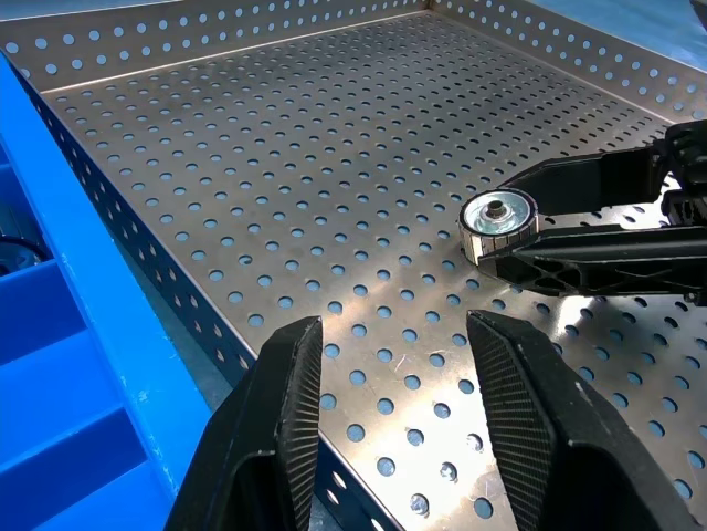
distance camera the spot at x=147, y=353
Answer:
Estimated at 99 mm.
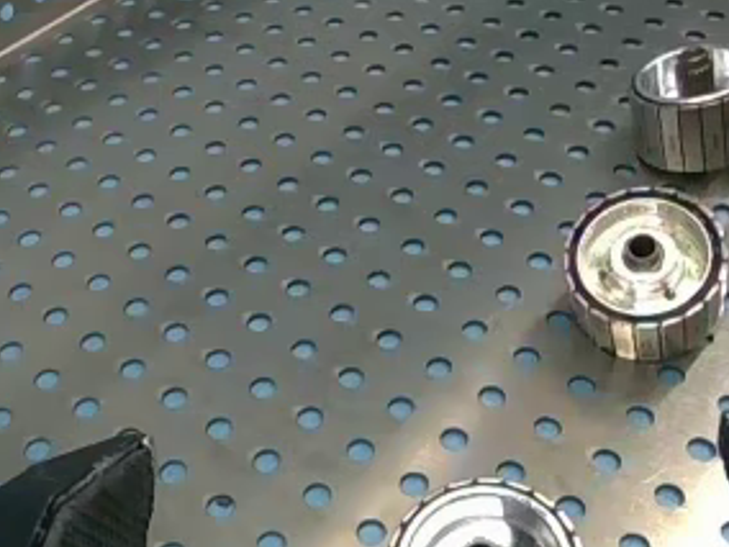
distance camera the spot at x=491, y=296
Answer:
Estimated at 274 mm.
